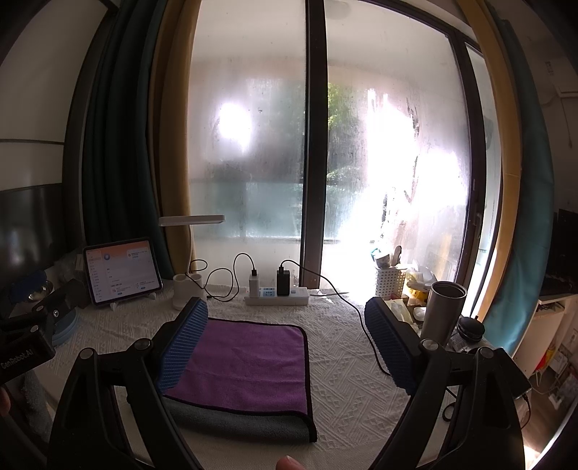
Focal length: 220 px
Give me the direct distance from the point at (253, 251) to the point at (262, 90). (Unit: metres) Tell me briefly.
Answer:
It comes to 0.613 m.
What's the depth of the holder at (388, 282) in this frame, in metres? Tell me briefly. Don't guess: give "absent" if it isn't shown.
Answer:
0.602 m from the camera.
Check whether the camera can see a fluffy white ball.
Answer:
no
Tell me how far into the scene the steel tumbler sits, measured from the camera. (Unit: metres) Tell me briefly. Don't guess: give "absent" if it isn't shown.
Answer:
That's 0.347 m.
